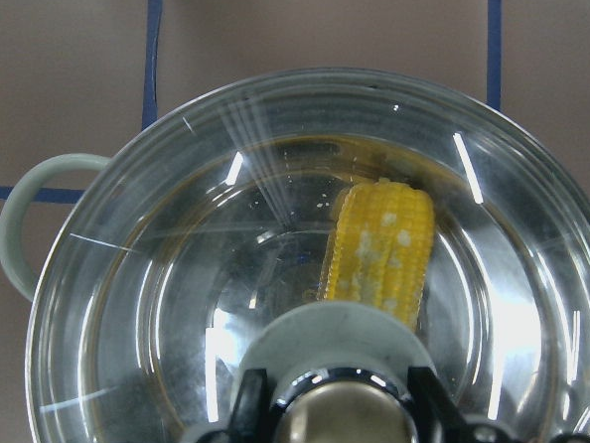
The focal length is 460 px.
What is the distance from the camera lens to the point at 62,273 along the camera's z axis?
18.9 centimetres

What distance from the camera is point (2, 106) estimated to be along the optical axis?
1.048ft

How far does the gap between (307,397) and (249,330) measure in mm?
164

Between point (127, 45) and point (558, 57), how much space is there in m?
0.303

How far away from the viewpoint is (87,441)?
0.195 meters

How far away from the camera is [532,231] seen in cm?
20.4

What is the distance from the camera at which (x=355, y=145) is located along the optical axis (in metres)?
0.211

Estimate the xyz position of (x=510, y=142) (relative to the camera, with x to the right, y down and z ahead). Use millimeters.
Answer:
(90, -33, 190)

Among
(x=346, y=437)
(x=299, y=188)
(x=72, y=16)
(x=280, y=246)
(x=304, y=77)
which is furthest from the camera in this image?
(x=72, y=16)

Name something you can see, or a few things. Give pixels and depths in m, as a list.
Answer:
- knob [346, 434]: 0.124 m
- corn [381, 245]: 0.223 m

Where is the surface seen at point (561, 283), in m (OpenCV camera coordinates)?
(0.119, 0.028, 0.202)

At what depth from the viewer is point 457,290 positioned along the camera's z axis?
0.805 feet

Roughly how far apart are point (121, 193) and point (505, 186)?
0.544ft

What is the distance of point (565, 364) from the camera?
19.9cm

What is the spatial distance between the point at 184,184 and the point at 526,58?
26.1 cm

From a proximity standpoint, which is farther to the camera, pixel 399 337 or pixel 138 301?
pixel 138 301

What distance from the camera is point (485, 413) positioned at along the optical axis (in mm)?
236

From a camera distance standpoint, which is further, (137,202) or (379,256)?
(379,256)
